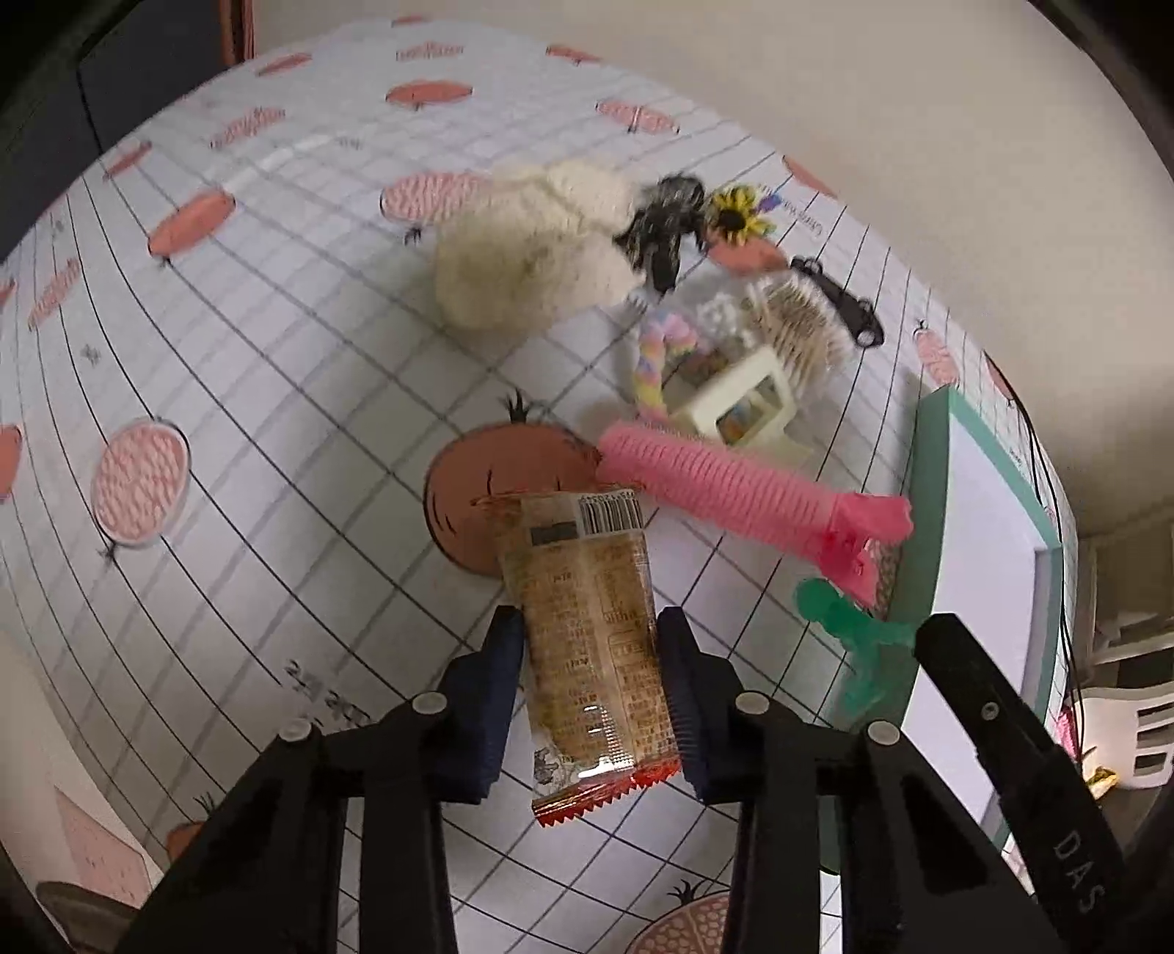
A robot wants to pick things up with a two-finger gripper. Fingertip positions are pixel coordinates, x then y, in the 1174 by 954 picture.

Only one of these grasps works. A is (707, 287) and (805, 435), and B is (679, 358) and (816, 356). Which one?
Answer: A

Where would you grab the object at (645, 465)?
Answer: [[607, 377], [791, 449]]

